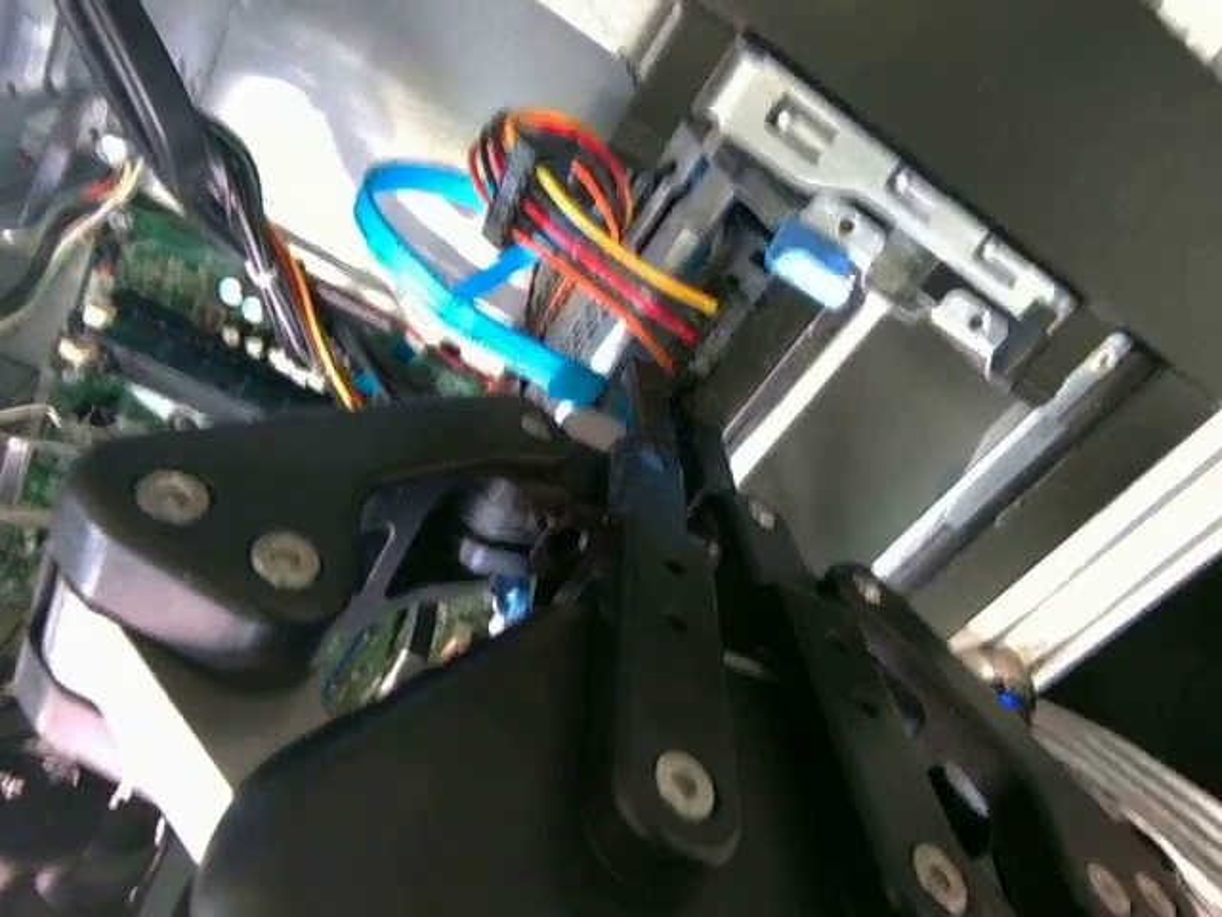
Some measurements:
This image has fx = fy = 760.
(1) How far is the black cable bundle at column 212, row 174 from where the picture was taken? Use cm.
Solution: Approximately 20.2 cm.
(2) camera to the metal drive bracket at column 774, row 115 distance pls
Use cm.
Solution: Approximately 12.1 cm.
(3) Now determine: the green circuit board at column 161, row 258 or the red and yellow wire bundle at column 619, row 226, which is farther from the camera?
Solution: The green circuit board.
